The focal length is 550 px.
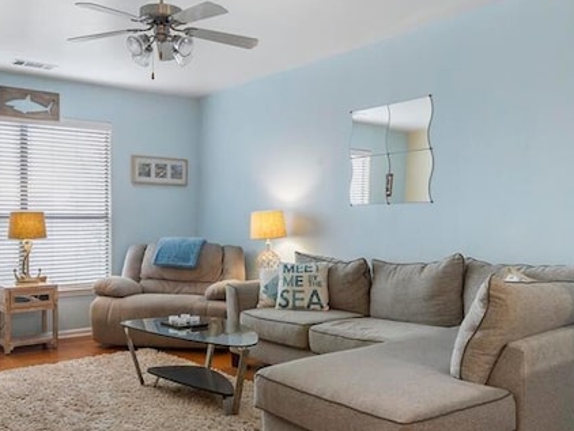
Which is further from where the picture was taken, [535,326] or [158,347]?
[158,347]

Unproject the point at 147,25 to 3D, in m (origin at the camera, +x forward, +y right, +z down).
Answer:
(3.17, -0.81, -1.11)

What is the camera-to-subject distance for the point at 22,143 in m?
5.17

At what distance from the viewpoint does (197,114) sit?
21.1 ft

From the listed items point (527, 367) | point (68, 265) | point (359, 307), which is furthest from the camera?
point (68, 265)

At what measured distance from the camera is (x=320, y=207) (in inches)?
195

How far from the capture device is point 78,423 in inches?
117

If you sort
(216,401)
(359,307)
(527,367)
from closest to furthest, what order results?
(527,367)
(216,401)
(359,307)

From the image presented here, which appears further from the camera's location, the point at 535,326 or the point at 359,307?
the point at 359,307

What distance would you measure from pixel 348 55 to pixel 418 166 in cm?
120

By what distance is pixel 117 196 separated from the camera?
580 cm

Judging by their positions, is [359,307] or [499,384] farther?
[359,307]

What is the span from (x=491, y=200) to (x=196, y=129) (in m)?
3.70

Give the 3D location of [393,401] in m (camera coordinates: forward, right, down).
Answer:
(1.97, 0.37, 0.66)

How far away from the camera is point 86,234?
562 centimetres

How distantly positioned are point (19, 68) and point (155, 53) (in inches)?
57.6

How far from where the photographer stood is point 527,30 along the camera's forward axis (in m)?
3.61

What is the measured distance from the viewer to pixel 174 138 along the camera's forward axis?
246 inches

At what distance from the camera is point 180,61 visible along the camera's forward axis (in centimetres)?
328

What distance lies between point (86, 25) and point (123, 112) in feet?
6.71

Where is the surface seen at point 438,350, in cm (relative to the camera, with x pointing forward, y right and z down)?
(272, 73, 65)

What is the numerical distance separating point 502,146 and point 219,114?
3307mm

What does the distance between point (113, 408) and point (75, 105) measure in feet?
11.2
